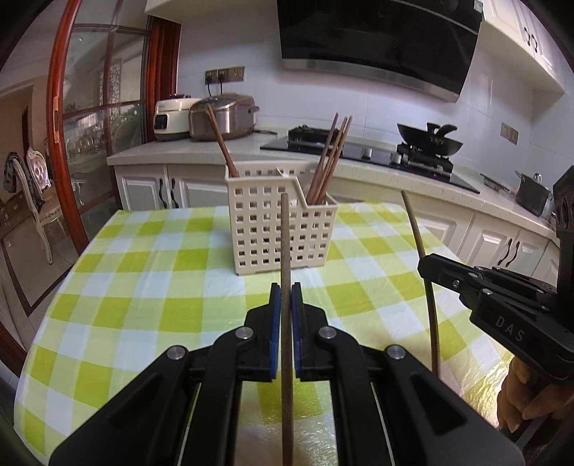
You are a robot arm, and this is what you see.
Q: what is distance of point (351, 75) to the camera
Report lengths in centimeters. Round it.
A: 87 centimeters.
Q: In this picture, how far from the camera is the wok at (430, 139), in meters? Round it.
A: 0.62 meters.
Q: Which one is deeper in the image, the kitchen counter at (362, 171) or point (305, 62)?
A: Point (305, 62).
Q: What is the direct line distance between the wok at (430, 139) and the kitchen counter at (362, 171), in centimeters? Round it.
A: 36 centimeters.
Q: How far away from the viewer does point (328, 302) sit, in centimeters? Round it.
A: 29 centimeters.
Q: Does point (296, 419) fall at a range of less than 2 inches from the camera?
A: Nope.
